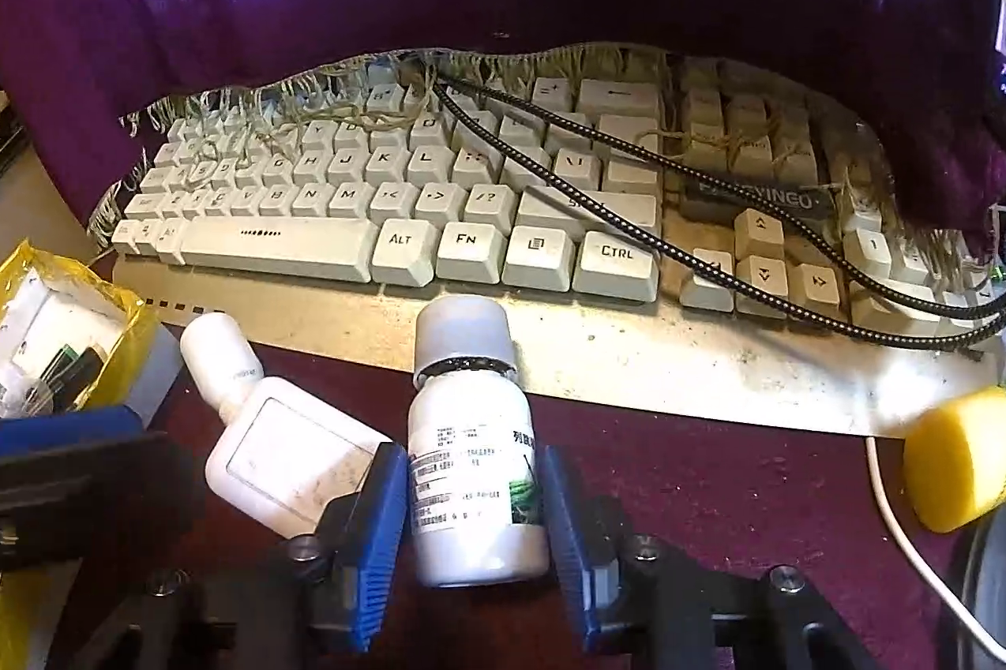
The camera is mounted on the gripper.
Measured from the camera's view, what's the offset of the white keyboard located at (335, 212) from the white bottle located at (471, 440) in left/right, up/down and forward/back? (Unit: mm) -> 53 millimeters left; 72 millimeters up; 69 millimeters forward
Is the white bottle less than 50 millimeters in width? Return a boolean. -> true
